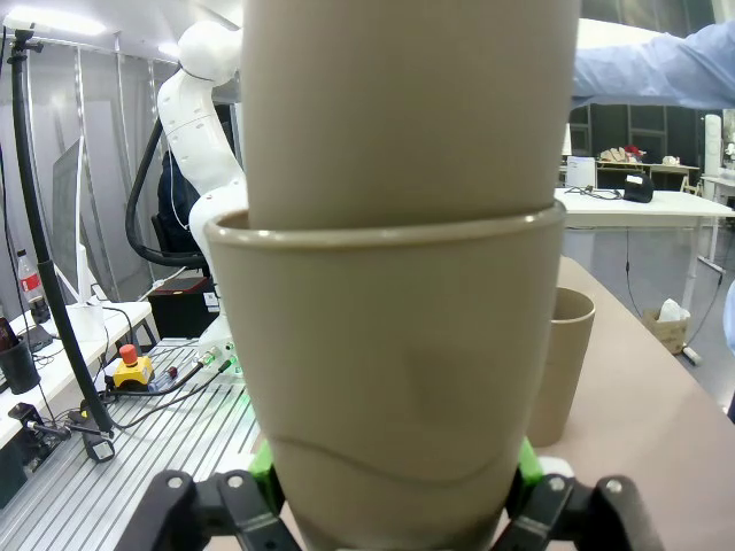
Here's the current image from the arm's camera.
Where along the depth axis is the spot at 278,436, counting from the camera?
The spot at 278,436 appears at a camera distance of 0.084m.
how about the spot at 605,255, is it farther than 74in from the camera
Yes.
